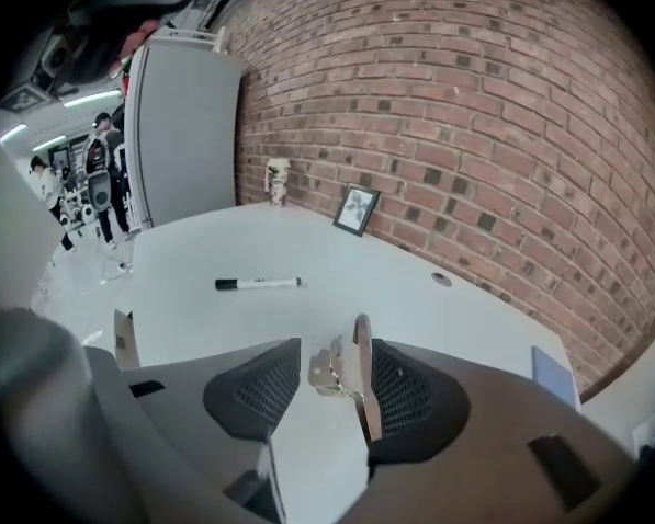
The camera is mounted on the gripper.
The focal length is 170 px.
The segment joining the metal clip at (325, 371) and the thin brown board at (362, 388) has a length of 0.046 m.
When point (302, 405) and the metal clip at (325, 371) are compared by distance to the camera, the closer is point (302, 405).
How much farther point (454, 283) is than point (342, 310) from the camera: 0.107 m.
